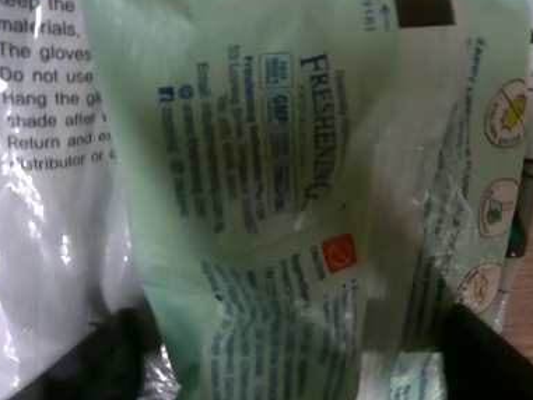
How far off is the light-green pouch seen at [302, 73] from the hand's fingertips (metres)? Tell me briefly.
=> The gap between the jaw tips and the light-green pouch seen at [302, 73] is about 0.057m.
